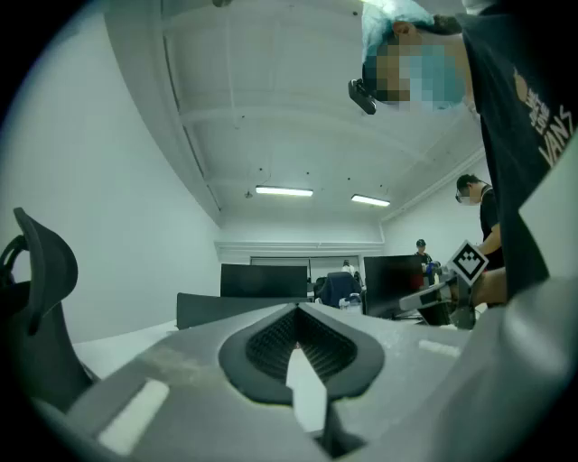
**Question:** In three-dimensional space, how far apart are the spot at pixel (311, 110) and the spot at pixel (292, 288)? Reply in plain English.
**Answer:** About 8.2 feet, straight-line.

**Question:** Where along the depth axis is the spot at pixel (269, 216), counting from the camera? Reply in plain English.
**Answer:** Somewhere near 12.7 feet.

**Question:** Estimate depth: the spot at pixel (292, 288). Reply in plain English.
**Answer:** 3.0 feet or so.

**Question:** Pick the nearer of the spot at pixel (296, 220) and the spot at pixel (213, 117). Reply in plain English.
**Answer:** The spot at pixel (213, 117), by the look of it.

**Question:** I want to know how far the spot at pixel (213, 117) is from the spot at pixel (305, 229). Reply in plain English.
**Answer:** ~10.9 feet

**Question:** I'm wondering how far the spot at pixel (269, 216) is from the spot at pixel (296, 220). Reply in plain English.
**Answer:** approx 2.6 feet

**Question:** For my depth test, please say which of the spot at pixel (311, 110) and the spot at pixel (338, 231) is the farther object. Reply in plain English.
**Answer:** The more distant is the spot at pixel (338, 231).

